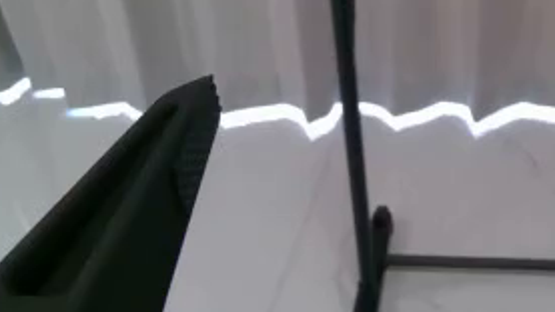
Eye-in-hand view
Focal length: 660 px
Q1. Quick one: depth of point <499, 119>?
A1. It's about 1.4 meters away.

Q2. quick q: point <275, 29> farther from cam than point <89, 57>?
A2. no

Q3. Seen from the camera, which is farther off, point <551, 137> or point <65, 121>?
A3. It would be point <65, 121>.

Q4. Checking: how far is point <111, 5> from my camera right now?
A4. The camera is 1.5 meters from point <111, 5>.

Q5. Estimate depth: point <201, 311>.
A5. I'd say 1.1 meters.

Q6. Any idea how far point <275, 29> is from point <89, 57>?
A6. It comes to 0.5 meters.

